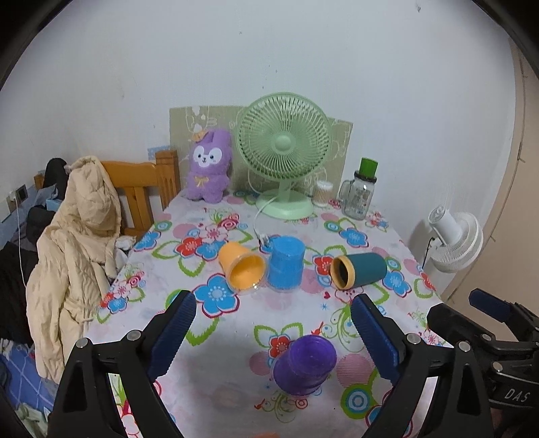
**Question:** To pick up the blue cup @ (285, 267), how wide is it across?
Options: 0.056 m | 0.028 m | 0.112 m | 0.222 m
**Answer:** 0.056 m

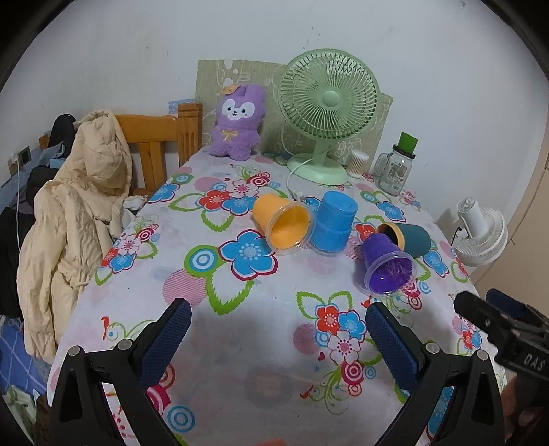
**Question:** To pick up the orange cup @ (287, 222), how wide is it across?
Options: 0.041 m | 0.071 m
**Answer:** 0.071 m

